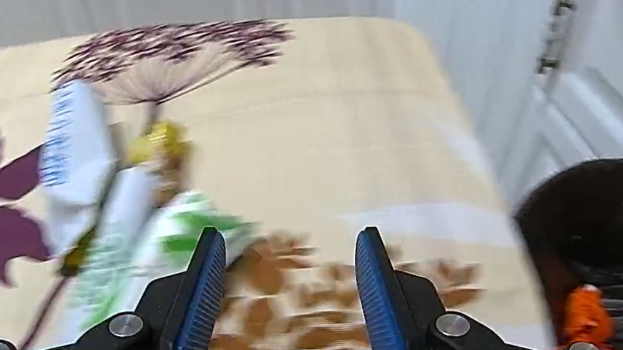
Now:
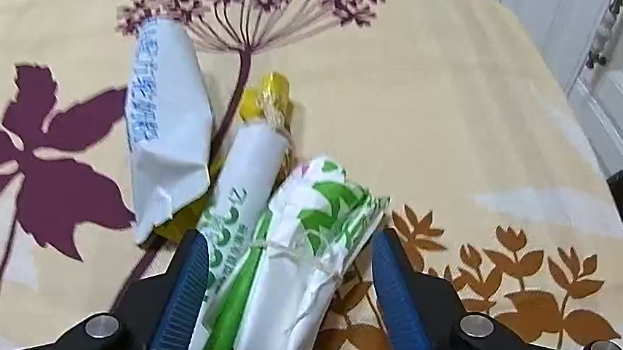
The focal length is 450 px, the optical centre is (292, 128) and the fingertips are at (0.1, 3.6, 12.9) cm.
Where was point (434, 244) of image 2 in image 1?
[300, 263]
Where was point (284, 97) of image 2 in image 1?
[176, 140]
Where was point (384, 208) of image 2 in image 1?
[253, 232]
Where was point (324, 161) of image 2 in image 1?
[193, 194]
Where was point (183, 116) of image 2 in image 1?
[85, 165]
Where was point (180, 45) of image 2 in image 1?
[88, 103]
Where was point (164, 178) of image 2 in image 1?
[67, 217]
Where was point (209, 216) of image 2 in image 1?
[95, 245]
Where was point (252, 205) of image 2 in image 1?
[128, 234]
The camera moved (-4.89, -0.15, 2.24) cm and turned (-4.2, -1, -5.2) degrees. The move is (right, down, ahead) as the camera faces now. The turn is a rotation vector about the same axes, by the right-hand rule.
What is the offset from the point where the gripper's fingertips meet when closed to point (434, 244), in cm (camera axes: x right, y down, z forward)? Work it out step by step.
In image 1: (300, 263)
Lens distortion: small
Corrected for the turn = (300, 263) rotated by (4.2, 1, 5.2) degrees = (297, 228)
Disparity in x = 297 - 434 = -137 px
Pixels from centre = 297 - 292 = 5 px
Depth = (focal length · move right - pixels from centre · move ahead) / disparity = (450 · (-4.89) - 5 · 2.24) / (-137) = (-2200.5 - 11.2) / (-137) = -2211.7 / (-137) = 16.1 cm
Right of the camera ≈ 5.4 cm
Down from the camera ≈ 4.4 cm
From the fingertips = (right, down, depth) - fingertips = (5.4, 4.4, 16.1) - (0.1, 3.6, 12.9) = (5.3, 0.8, 3.2) cm
Would closing now pinch that exact spot? no
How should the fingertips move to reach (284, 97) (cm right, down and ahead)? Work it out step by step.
In image 1: (176, 140)
Lens distortion: small
Corrected for the turn = (176, 140) rotated by (4.2, 1, 5.2) degrees = (185, 97)
Disparity in x = 185 - 284 = -99 px
Pixels from centre = 185 - 292 = -107 px
Depth = (focal length · move right - pixels from centre · move ahead) / disparity = (450 · (-4.89) - (-107) · 2.24) / (-99) = (-2200.5 - (-239.68)) / (-99) = -1960.82 / (-99) = 19.8 cm
Right of the camera = (x - centre x) · depth / focal length = (284 - 292) · 19.8 / 450 = -0.4 cm
Down from the camera = (y - centre y) · depth / focal length = (97 - 128) · 19.8 / 450 = -1.4 cm
From the fingertips = (right, down, depth) - fingertips = (-0.4, -1.4, 19.8) - (0.1, 3.6, 12.9) = (-0.5, -5.0, 6.9) cm
Would closing now pinch that exact spot? no
